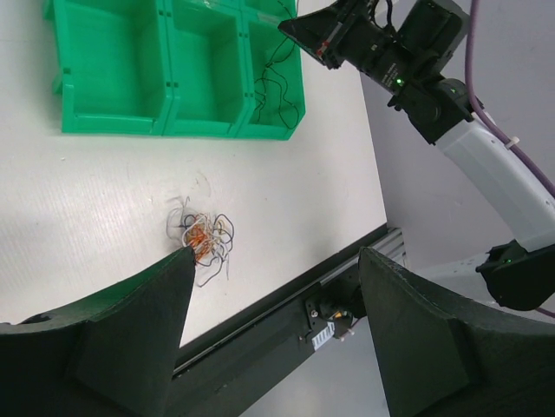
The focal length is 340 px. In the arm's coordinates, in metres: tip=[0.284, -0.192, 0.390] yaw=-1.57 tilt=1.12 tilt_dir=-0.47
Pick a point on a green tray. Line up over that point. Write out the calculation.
Green tray: at (113, 82)
Spot straight below the gripper: (76, 237)
Offset right in the picture ~ 0.036 m
Offset up in the picture ~ 0.207 m
Picture right, in the arm's axes = (cos(yaw), sin(yaw)) = (cos(-1.57), sin(-1.57)) = (0.001, -1.000)
Picture up, in the arm's axes = (-sin(yaw), cos(yaw)) = (1.000, 0.001)
Move = offset right * picture right + offset up * picture up = 0.036 * (0.001, -1.000) + 0.207 * (1.000, 0.001) = (0.207, -0.036) m
Target = tip + move = (0.284, -0.192) + (0.207, -0.036) = (0.491, -0.228) m
Length of the move = sqrt(0.207**2 + (-0.036)**2) = 0.210 m
Lined up to begin with (within 0.02 m)? 0.210 >= 0.02, so no
